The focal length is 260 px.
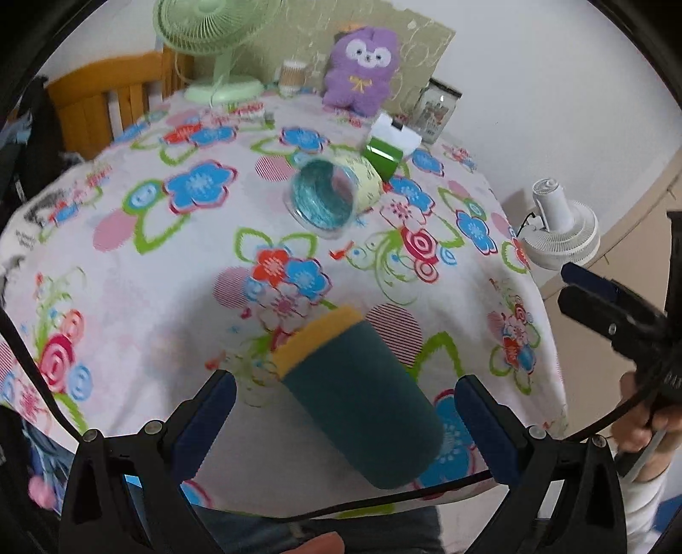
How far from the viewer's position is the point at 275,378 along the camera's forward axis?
17.1 cm

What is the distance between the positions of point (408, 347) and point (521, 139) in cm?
74.9

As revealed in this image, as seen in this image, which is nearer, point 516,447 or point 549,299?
point 516,447

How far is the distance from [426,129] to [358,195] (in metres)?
0.365

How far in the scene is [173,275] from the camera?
0.596 ft

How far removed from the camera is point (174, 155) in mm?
248

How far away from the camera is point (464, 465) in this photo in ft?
0.566

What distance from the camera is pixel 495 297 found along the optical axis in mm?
283

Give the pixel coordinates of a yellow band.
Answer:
[319, 341]

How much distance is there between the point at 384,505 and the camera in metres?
0.144

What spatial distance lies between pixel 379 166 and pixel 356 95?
0.256m

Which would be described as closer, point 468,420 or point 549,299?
point 468,420

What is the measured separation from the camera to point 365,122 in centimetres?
42.5

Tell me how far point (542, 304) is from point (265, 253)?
0.388 metres

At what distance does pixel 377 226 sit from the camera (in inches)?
10.82

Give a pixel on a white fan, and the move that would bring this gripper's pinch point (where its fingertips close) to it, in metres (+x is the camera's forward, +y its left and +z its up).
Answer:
[563, 230], offset (0.413, -0.637, 0.229)

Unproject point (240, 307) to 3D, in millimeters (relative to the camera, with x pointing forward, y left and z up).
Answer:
(188, 78, -8)

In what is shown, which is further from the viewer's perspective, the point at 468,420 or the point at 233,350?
the point at 233,350

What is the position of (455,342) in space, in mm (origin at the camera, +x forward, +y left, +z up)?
(231, -107, -43)
